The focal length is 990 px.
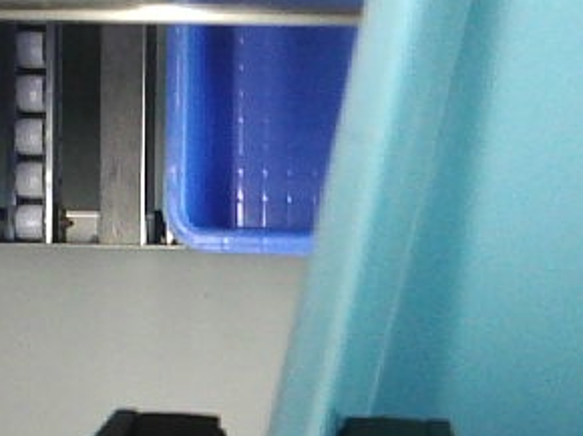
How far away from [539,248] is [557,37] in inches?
1.31

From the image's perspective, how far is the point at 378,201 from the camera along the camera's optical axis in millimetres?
116

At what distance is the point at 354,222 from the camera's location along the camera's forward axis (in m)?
0.114

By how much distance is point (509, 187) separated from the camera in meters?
0.155

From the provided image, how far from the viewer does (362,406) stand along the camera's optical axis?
132mm

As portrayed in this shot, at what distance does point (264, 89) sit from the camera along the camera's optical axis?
838mm

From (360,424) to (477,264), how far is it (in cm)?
5.2

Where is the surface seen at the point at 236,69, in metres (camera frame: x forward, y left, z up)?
(0.833, 0.046, 0.124)

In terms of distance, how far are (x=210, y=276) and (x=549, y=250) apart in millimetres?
765

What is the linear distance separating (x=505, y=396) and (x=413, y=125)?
0.050m

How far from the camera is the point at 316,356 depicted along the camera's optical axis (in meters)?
0.111

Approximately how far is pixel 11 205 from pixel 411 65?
817mm

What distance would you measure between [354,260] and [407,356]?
1.63 inches

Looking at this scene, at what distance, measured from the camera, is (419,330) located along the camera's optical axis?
0.152 meters

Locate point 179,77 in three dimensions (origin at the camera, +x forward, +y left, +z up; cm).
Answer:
(63.7, 7.1, 9.0)

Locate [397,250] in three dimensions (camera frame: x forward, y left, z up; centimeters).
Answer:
(14.0, -1.5, -0.5)

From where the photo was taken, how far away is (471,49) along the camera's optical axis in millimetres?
157

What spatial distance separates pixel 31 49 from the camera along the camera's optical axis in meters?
0.816
